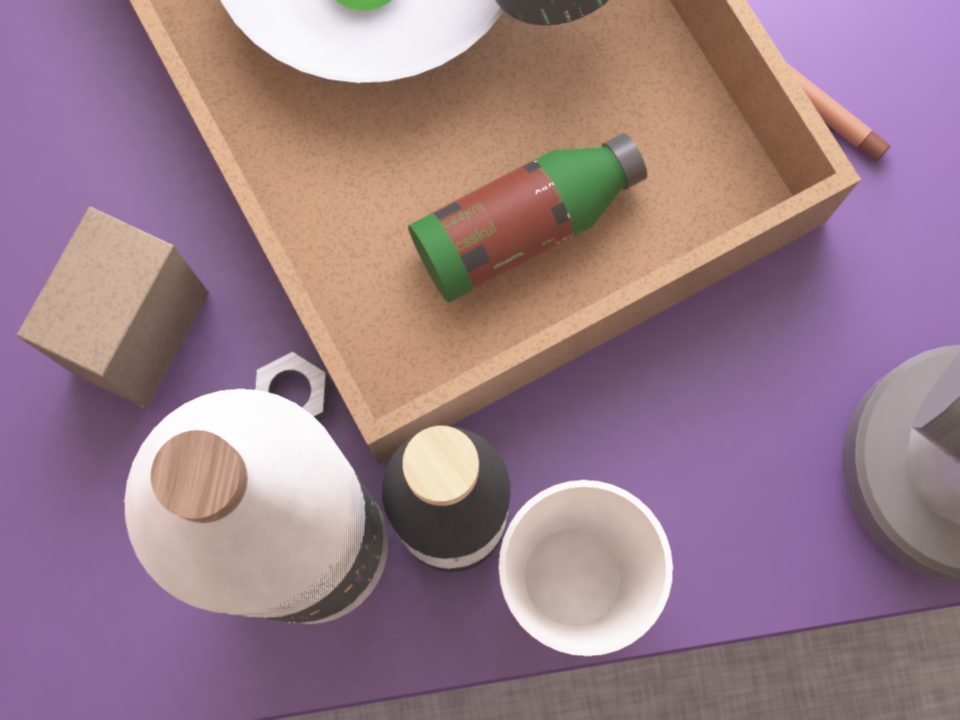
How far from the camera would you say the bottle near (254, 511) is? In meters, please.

0.474

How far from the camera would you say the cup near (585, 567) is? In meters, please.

0.744

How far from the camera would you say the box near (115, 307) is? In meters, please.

0.681

